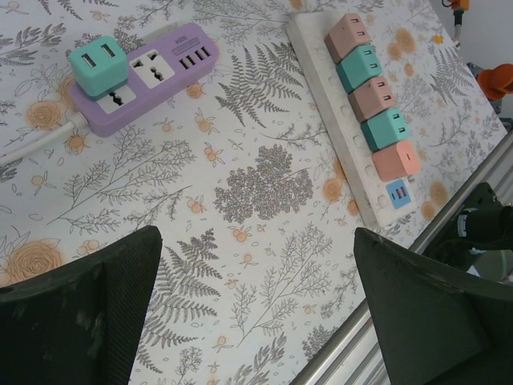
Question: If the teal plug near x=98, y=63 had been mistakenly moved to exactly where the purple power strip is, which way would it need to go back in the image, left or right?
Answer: left

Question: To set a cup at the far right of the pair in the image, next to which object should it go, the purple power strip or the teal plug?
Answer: the purple power strip

